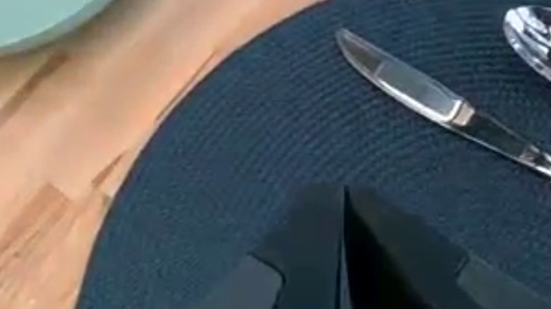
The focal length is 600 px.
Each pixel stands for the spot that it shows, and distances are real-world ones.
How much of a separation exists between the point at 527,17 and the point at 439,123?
72 mm

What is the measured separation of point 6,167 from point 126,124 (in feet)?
0.239

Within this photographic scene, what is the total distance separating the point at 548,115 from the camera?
0.283 metres

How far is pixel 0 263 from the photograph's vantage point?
31.6 cm

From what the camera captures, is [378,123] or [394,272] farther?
[378,123]

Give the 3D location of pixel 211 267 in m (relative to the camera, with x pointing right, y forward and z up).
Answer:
(-0.030, 0.289, -0.053)

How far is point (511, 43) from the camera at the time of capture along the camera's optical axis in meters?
0.294

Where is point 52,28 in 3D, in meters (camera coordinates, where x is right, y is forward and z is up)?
(-0.128, 0.343, 0.072)

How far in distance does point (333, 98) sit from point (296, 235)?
238mm

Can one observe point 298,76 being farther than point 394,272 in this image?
Yes

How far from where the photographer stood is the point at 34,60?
1.230 feet

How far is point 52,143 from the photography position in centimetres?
34.3

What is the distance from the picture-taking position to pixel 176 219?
0.303 m

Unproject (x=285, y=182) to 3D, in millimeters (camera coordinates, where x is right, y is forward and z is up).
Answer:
(5, 298, -13)

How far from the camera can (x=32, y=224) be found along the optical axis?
322 millimetres

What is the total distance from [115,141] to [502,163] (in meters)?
0.202

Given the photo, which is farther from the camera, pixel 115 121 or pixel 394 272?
pixel 115 121

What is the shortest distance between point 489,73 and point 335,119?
0.082 m

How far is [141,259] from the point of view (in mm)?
298

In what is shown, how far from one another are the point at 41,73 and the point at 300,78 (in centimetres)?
16.4

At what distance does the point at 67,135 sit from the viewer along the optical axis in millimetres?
343
